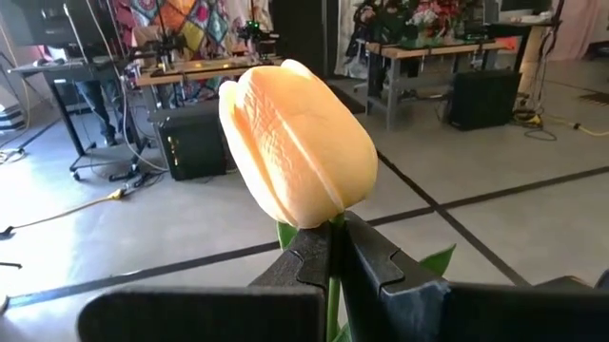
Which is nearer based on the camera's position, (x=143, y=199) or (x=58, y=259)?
(x=58, y=259)

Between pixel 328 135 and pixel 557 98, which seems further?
pixel 557 98

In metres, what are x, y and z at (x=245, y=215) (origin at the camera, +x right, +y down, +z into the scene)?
(-0.444, 0.304, 2.263)

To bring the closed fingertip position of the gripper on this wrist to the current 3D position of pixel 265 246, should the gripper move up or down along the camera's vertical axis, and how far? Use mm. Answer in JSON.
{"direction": "down", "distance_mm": 444}

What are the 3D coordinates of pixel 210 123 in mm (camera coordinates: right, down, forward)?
(-810, -430, 2603)

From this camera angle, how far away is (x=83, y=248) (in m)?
2.039

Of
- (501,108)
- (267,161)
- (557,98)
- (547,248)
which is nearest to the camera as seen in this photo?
(267,161)

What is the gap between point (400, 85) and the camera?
3376 mm

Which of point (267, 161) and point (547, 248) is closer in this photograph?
point (267, 161)

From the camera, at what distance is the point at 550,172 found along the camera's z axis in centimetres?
255.0

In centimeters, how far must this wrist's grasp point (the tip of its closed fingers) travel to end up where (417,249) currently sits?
193.3

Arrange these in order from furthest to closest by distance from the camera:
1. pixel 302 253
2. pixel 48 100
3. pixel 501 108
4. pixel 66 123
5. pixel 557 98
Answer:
pixel 48 100 → pixel 557 98 → pixel 501 108 → pixel 66 123 → pixel 302 253

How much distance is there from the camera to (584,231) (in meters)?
1.918

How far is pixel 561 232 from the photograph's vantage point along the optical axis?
6.302ft

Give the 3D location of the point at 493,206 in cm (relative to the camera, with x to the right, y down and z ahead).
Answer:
(134.1, 23.6, 219.7)

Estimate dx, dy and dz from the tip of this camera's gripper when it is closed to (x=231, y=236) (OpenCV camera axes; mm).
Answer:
(-512, 399, 1957)

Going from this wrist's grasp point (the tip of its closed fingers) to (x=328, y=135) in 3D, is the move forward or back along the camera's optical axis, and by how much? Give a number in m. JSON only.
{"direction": "back", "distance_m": 0.021}

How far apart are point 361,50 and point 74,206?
381.3cm

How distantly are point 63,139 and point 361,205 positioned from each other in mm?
3853

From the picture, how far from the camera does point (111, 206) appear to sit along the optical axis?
8.089 ft

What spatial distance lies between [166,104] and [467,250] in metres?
2.778

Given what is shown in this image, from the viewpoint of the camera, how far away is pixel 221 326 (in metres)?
0.035

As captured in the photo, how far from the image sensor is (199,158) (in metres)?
2.735

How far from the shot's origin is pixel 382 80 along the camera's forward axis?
147.88 inches

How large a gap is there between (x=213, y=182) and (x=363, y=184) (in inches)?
107.81

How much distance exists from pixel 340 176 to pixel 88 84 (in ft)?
12.023

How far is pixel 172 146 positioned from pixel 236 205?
80.9 centimetres
